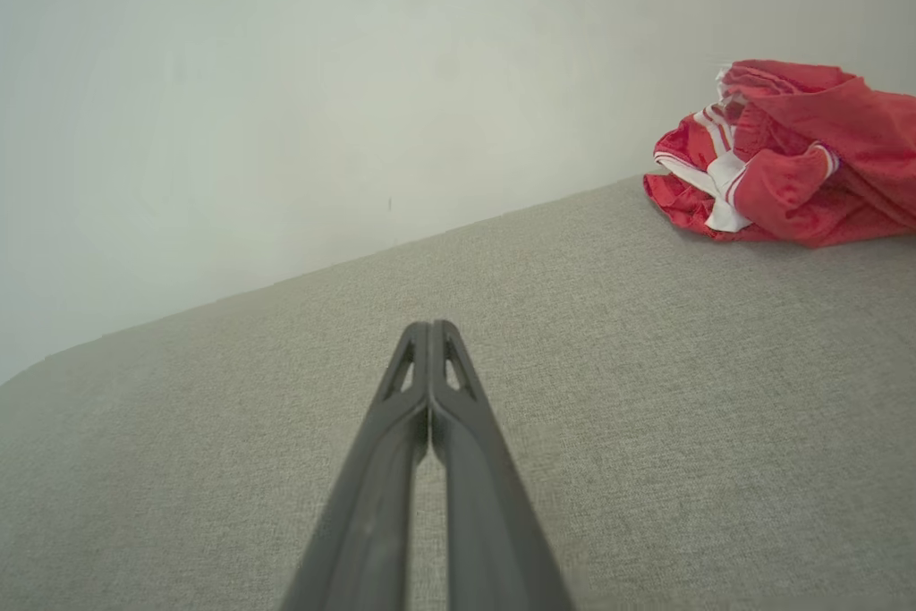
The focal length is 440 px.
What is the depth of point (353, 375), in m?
0.300
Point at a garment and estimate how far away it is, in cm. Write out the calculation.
Position in the image: (817, 162)
Opposite edges: (829, 245), (841, 70)
Size in pixels = √((841 - 829)² + (245 - 70)²) = 175 px
Real size ≈ 9.9 cm
Distance from the camera = focal length · real size / size in pixels = 440 · 9.9 / 175 = 24.9 cm
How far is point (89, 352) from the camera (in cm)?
51.0
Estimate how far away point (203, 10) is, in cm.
51.0
